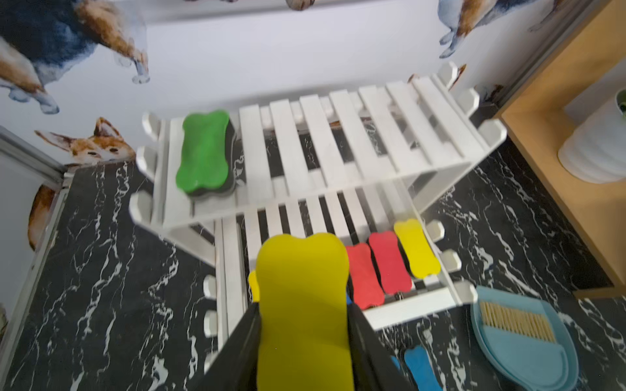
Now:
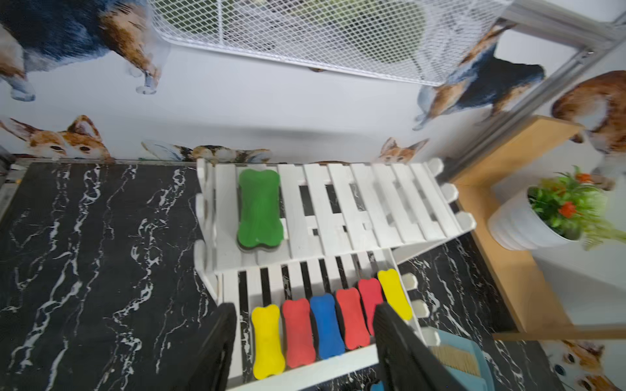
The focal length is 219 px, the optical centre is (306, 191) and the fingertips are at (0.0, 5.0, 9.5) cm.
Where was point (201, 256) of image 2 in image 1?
[144, 210]
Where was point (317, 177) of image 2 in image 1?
[286, 115]
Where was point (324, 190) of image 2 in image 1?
[295, 129]
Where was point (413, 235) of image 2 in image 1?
[413, 162]
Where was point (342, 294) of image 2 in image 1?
[351, 250]
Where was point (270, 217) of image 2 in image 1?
[213, 157]
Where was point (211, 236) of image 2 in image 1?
[161, 189]
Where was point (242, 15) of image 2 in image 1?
out of view
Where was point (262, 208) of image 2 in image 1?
[204, 149]
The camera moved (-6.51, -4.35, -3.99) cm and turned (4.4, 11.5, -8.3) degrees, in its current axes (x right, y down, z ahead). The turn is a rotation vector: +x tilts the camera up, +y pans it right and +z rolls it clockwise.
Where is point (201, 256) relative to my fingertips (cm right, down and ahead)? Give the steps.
Same point in image 1: (144, 210)
Lens distortion: small
Without the rotation = (144, 210) rotated by (-4.4, -11.5, 8.3) degrees = (59, 200)
Shift in x = 59 - 201 = -142 px
Pixels from centre = 59 - 306 = -247 px
Depth = (focal length * move right - pixels from centre * move ahead) / shift = (219 * (-6.51) - (-247) * (-3.99)) / (-142) = (-1425.69 - 985.53) / (-142) = -2411.22 / (-142) = 17.0 cm
Right of the camera: about -8.1 cm
Down from the camera: about 4.8 cm
Offset = (right, down, depth) - fingertips = (-8.1, 4.8, 17.0) - (0.0, 5.0, 9.5) = (-8.1, -0.2, 7.5) cm
If I closed now, would that point be between the fingertips? no
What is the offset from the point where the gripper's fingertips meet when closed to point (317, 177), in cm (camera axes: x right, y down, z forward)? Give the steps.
Same point in image 1: (286, 115)
Lens distortion: small
Without the rotation = (286, 115) rotated by (-4.4, -11.5, 8.3) degrees = (252, 126)
Shift in x = 252 - 317 = -65 px
Pixels from centre = 252 - 306 = -54 px
Depth = (focal length * move right - pixels from centre * move ahead) / shift = (219 * (-6.51) - (-54) * (-3.99)) / (-65) = (-1425.69 - 215.46) / (-65) = -1641.15 / (-65) = 25.2 cm
Right of the camera = (x - centre x) * depth / focal length = (317 - 306) * 25.2 / 219 = 1.3 cm
Down from the camera = (y - centre y) * depth / focal length = (177 - 191) * 25.2 / 219 = -1.6 cm
Offset = (right, down, depth) - fingertips = (1.3, -1.6, 25.2) - (0.0, 5.0, 9.5) = (1.3, -6.6, 15.7) cm
If I closed now, would that point be between the fingertips? no
